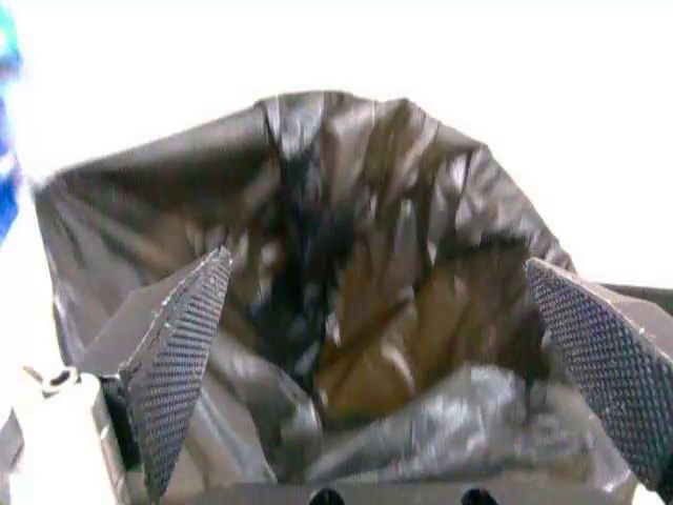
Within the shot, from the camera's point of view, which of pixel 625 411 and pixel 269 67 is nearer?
pixel 625 411

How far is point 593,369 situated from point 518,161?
1.452ft

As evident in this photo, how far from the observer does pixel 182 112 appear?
52.7cm

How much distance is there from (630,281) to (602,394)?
0.60m

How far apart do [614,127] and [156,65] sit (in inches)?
24.75

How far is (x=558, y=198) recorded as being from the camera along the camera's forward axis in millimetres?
486

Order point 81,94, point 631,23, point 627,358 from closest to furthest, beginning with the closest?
point 627,358
point 631,23
point 81,94

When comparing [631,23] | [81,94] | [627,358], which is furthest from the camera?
[81,94]

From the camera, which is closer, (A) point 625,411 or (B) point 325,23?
(A) point 625,411

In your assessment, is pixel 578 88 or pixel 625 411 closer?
pixel 625 411

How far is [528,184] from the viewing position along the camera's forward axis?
48.4 centimetres

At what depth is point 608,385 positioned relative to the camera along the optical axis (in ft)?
0.28

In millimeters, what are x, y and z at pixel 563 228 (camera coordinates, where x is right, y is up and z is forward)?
(347, 28, 506)

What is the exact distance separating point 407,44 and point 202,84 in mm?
295

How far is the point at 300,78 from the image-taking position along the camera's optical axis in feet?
1.54

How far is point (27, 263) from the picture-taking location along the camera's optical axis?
1.682 ft

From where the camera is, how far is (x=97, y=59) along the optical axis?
51.1 cm

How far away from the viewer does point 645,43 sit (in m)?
0.38

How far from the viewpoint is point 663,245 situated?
48.9cm

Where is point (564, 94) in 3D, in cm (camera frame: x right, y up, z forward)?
(29.0, 14.9, 42.1)

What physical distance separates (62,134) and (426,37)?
2.031 ft

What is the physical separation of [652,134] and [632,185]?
0.182 ft

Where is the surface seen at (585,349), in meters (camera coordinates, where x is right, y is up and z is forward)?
(0.069, -0.020, 0.092)
